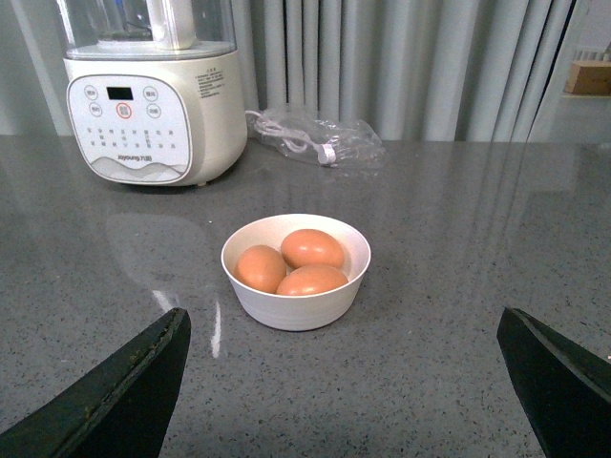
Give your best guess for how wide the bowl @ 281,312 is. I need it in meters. 0.109 meters.
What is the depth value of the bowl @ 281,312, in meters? 0.269 meters.
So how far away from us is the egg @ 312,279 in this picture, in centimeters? 27.6 centimeters.
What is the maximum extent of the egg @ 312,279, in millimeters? 50 millimeters.
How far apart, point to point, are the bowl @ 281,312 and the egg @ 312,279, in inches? 1.3 inches.
